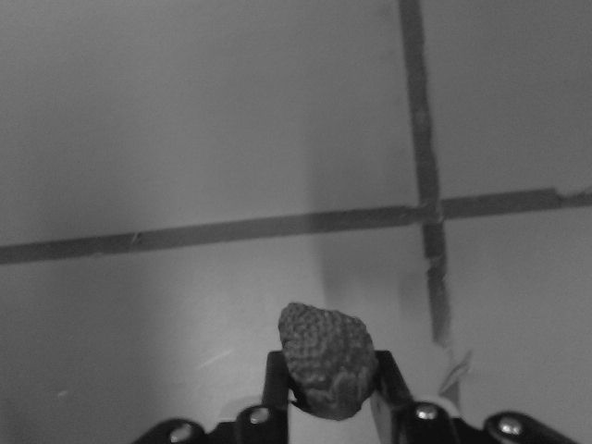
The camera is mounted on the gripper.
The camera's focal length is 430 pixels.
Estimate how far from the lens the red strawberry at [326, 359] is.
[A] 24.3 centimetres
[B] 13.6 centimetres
[B] 13.6 centimetres
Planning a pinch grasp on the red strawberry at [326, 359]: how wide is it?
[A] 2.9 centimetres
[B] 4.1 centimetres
[A] 2.9 centimetres
